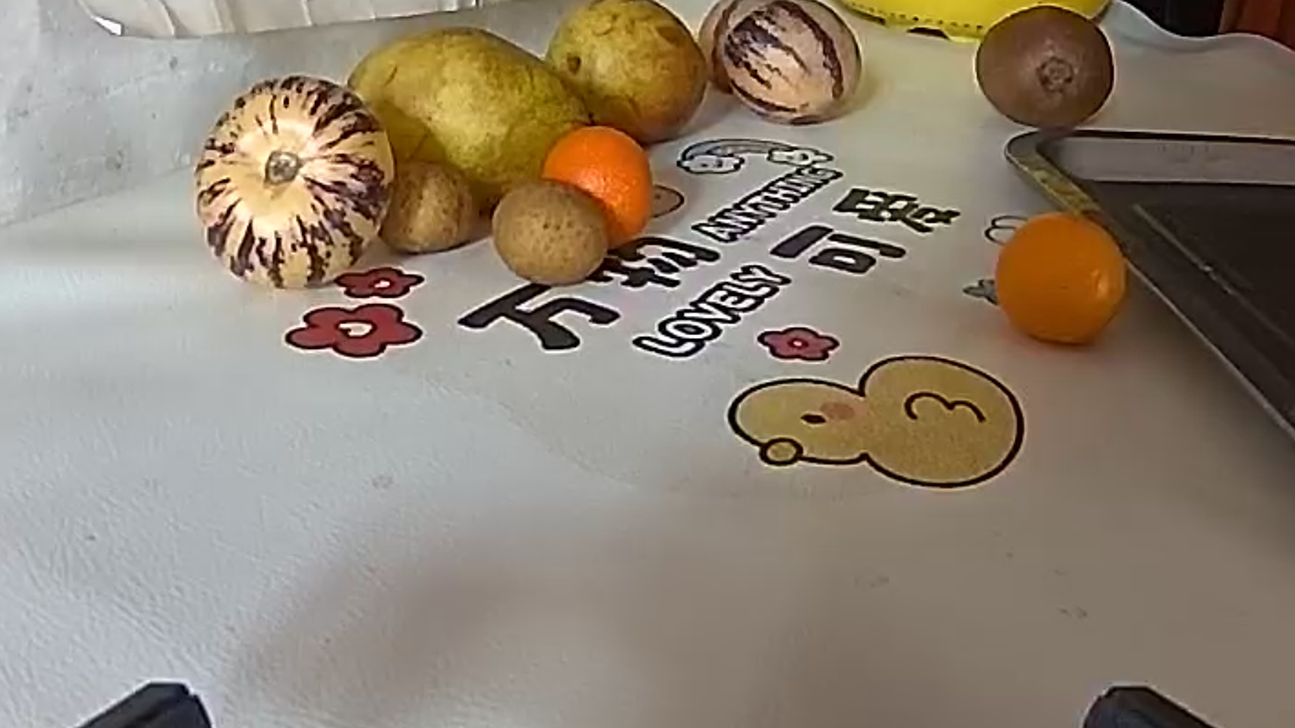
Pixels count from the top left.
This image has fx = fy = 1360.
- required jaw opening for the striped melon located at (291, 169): 48 millimeters.
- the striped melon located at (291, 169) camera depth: 312 millimeters.
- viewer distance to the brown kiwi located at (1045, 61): 500 millimeters.
